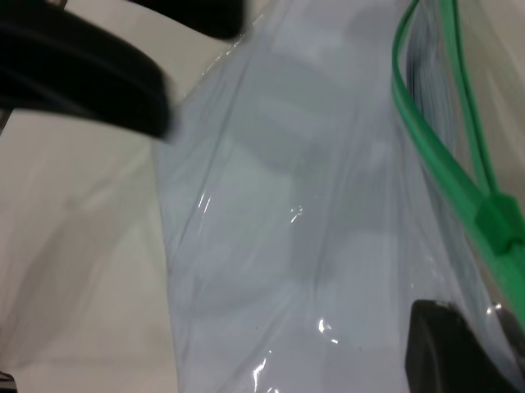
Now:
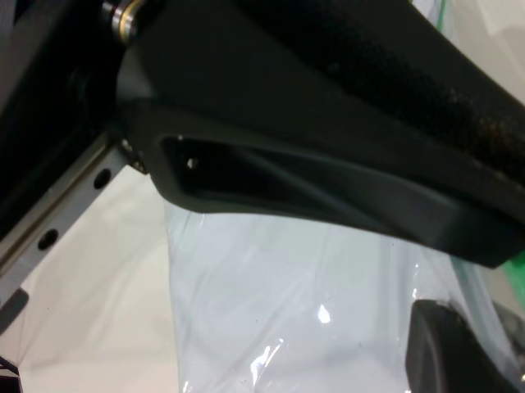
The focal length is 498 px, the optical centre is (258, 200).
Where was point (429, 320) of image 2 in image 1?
on the gripper
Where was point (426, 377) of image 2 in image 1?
on the gripper
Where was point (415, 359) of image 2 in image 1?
on the gripper
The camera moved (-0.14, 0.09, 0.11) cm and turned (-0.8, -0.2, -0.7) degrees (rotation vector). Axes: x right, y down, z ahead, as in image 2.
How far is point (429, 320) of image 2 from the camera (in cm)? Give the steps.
Same point in image 1: it moves with the camera, so can't triangulate
Depth by eye ≈ 11.1 cm
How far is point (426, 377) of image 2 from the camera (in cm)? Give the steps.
Same point in image 1: it moves with the camera, so can't triangulate
Depth by eye ≈ 9.2 cm
